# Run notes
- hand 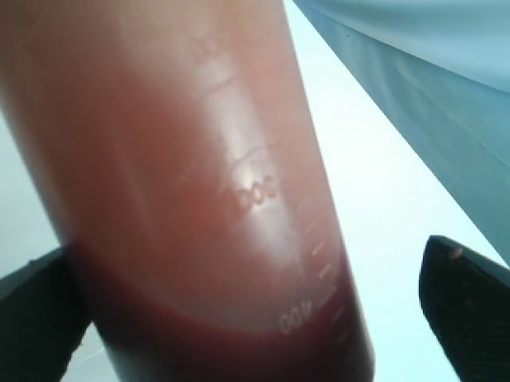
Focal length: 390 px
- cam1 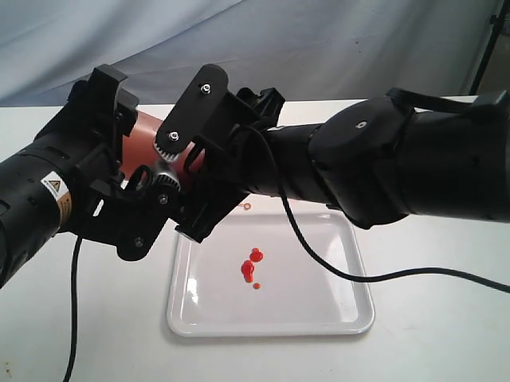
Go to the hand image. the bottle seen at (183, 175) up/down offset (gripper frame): Up by 4.5 cm
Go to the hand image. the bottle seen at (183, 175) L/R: Left
